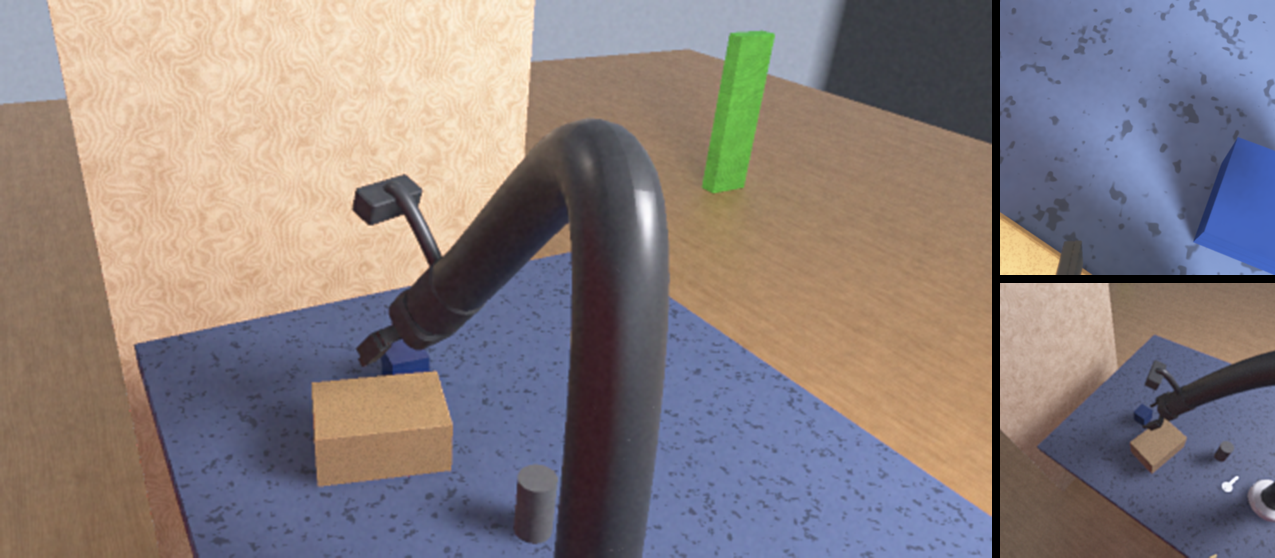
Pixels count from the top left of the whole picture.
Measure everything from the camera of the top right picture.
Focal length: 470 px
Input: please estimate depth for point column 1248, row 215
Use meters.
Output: about 0.177 meters
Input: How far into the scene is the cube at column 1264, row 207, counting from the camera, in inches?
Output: about 7.0 inches
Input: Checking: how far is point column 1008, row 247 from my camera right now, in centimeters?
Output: about 16.1 centimeters
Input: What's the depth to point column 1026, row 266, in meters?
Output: about 0.159 meters
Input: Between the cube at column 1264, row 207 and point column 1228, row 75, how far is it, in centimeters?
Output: about 8.4 centimeters
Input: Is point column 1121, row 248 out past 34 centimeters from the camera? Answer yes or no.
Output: no
